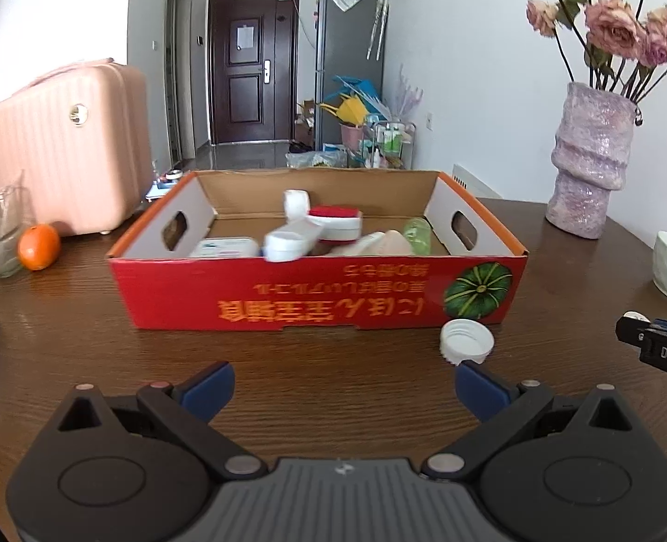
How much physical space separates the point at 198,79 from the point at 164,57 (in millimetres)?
1007

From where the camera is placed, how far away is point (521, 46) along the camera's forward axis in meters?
0.80

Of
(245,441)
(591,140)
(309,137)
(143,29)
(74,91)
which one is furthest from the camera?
(309,137)

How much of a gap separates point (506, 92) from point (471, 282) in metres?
1.04

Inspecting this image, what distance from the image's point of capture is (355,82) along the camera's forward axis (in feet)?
7.61

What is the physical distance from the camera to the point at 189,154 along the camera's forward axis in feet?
11.70

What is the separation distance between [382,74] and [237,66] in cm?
228.0

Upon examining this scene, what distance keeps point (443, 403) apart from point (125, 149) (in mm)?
455

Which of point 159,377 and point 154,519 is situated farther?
point 159,377

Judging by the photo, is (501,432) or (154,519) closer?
(154,519)

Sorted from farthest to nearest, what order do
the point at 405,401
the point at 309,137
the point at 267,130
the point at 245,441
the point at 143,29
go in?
the point at 267,130 → the point at 309,137 → the point at 143,29 → the point at 405,401 → the point at 245,441

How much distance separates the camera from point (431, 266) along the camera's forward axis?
23.6 cm

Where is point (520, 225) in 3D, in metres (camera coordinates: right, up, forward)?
(0.282, 0.071, 0.470)

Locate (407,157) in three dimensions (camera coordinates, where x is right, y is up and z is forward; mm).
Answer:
(420, 650, 1883)

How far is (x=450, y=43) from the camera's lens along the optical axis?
1293mm

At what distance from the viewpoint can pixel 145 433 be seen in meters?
0.08

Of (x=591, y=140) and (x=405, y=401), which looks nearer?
(x=405, y=401)

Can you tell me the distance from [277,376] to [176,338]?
0.09 meters

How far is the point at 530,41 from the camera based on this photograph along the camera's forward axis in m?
0.75

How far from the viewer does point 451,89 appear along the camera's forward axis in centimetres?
135.6

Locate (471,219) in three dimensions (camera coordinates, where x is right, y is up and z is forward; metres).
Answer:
(0.142, 0.054, 0.336)

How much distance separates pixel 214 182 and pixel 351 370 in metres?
0.31

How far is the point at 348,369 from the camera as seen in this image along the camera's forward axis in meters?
0.24
